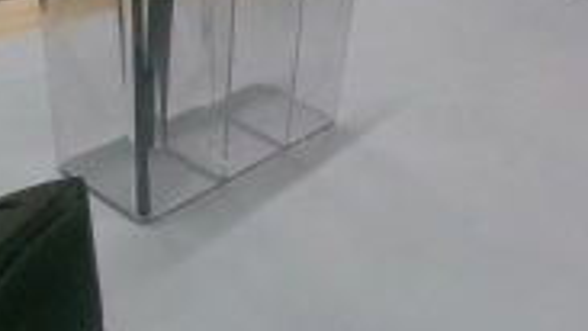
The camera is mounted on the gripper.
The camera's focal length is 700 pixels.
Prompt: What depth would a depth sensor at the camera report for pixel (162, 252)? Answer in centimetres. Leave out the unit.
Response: 26.3

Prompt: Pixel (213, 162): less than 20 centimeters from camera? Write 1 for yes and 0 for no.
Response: 0

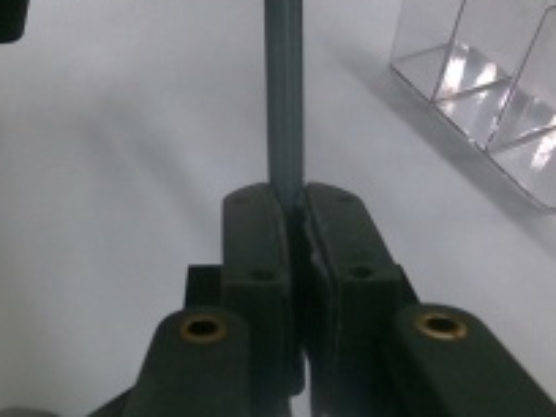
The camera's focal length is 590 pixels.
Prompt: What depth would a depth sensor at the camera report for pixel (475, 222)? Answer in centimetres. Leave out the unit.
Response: 26.5

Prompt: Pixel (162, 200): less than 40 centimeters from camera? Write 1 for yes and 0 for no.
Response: 1

